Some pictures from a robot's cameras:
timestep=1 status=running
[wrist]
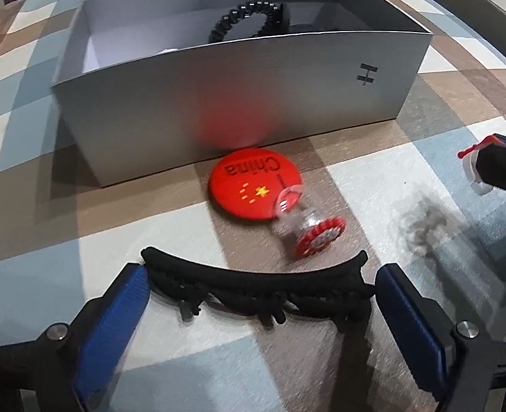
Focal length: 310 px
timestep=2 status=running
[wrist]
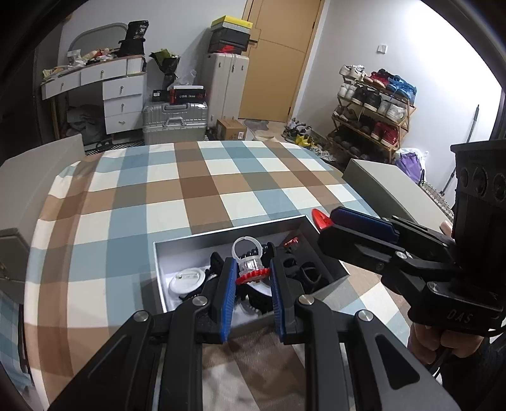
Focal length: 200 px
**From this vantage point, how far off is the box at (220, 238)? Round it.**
The box at (220, 238) appears at a camera distance of 20 cm.

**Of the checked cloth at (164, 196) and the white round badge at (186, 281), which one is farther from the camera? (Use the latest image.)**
From the camera's viewpoint, the farther of the white round badge at (186, 281) and the checked cloth at (164, 196) is the checked cloth.

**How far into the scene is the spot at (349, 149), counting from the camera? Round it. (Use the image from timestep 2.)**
Measured from the camera, the spot at (349, 149) is 141 cm away.

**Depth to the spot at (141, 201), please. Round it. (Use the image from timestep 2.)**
The spot at (141, 201) appears at a camera distance of 28 cm.

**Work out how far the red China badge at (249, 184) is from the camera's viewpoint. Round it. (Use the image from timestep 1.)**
The scene depth at the red China badge at (249, 184) is 14 cm.

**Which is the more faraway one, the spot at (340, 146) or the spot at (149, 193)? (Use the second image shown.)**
For the spot at (340, 146) versus the spot at (149, 193), the deeper object is the spot at (340, 146).

